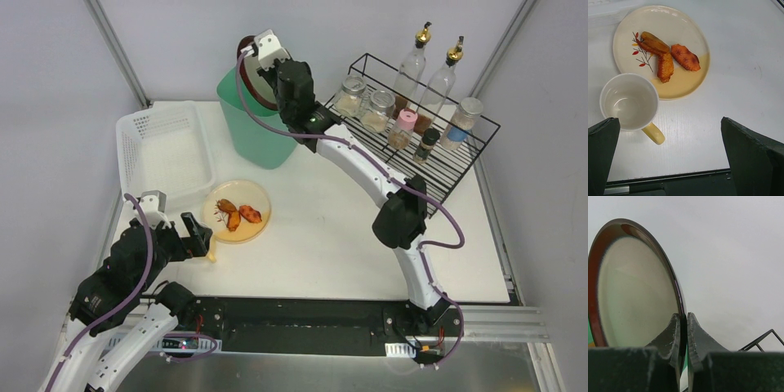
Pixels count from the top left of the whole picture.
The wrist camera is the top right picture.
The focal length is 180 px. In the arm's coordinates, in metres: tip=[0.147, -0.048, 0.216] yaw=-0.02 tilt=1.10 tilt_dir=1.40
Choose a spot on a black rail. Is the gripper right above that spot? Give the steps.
Black rail: at (667, 179)
Where the gripper would land: (646, 130)
Gap right in the image ≈ 0.061 m
Gap up in the image ≈ -0.090 m
Image right, in the arm's axes = (cos(yaw), sin(yaw)) = (cos(-0.02), sin(-0.02)) = (1.000, -0.020)
Image up, in the arm's axes = (-sin(yaw), cos(yaw)) = (0.020, 1.000)
Move = gap right × image right + gap up × image up = 0.061 × (1.000, -0.020) + (-0.090) × (0.020, 1.000) = (0.059, -0.091) m
New position = tip + move = (0.147, -0.048) + (0.059, -0.091) = (0.206, -0.139) m
Length of the move = √(0.059² + (-0.091)²) = 0.108 m
Lined up (within 0.02 m)? 0.108 ≥ 0.02, so no
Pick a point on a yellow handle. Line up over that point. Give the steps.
Yellow handle: at (654, 134)
Where the gripper would land: (646, 130)
Gap right in the image ≈ 0.010 m
Gap up in the image ≈ -0.006 m
Image right, in the arm's axes = (cos(yaw), sin(yaw)) = (cos(-0.02), sin(-0.02)) = (1.000, -0.020)
Image up, in the arm's axes = (-sin(yaw), cos(yaw)) = (0.020, 1.000)
Move = gap right × image right + gap up × image up = 0.010 × (1.000, -0.020) + (-0.006) × (0.020, 1.000) = (0.010, -0.006) m
New position = tip + move = (0.147, -0.048) + (0.010, -0.006) = (0.157, -0.054) m
Length of the move = √(0.010² + (-0.006)²) = 0.012 m
Lined up before the move (within 0.02 m)? 0.012 < 0.02, so yes
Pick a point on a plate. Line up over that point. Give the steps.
Plate: at (671, 25)
Where the gripper would land: (646, 130)
Gap right in the image ≈ 0.059 m
Gap up in the image ≈ 0.235 m
Image right, in the arm's axes = (cos(yaw), sin(yaw)) = (cos(-0.02), sin(-0.02)) = (1.000, -0.020)
Image up, in the arm's axes = (-sin(yaw), cos(yaw)) = (0.020, 1.000)
Move = gap right × image right + gap up × image up = 0.059 × (1.000, -0.020) + 0.235 × (0.020, 1.000) = (0.064, 0.234) m
New position = tip + move = (0.147, -0.048) + (0.064, 0.234) = (0.211, 0.186) m
Length of the move = √(0.064² + 0.234²) = 0.243 m
Lined up before the move (within 0.02 m)? 0.243 ≥ 0.02, so no
